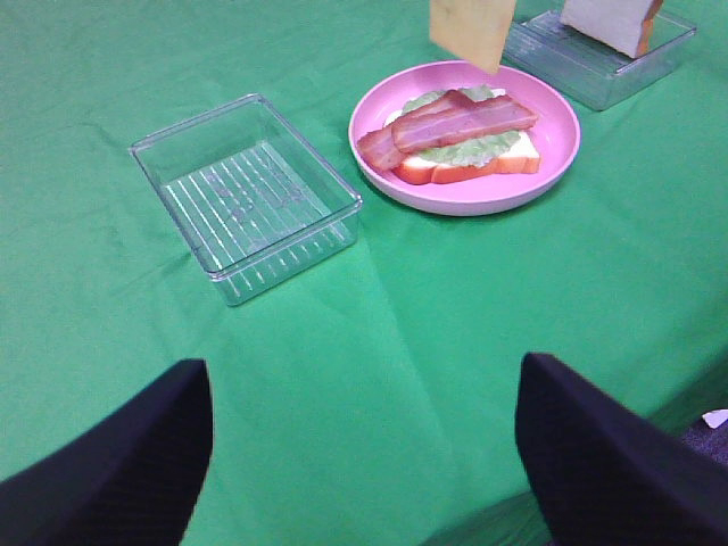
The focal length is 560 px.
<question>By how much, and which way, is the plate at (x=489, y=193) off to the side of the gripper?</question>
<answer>0.12 m to the right</answer>
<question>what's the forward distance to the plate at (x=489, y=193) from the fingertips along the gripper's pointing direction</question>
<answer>0.38 m</answer>
